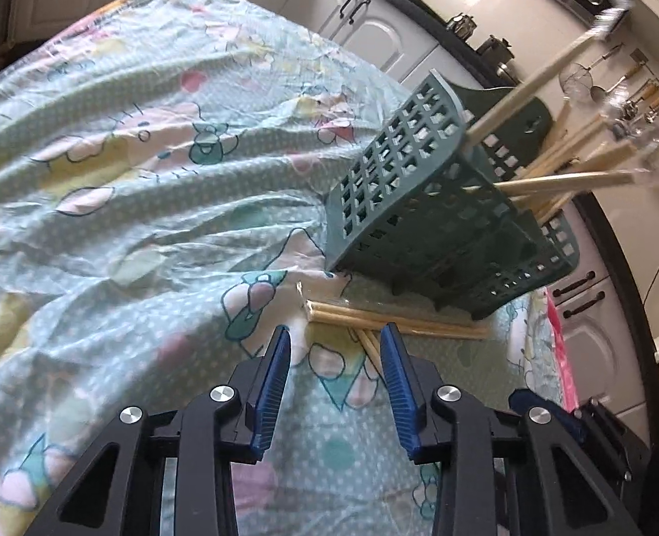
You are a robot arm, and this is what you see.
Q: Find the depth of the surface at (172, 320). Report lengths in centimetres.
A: 11 cm
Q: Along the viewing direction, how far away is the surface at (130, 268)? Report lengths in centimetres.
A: 12 cm
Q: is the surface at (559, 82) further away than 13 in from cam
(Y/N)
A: Y
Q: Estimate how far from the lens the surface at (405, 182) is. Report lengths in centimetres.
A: 15 cm
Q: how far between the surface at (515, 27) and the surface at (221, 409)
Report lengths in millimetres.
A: 1594 mm
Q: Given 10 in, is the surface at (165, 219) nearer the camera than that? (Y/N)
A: Y
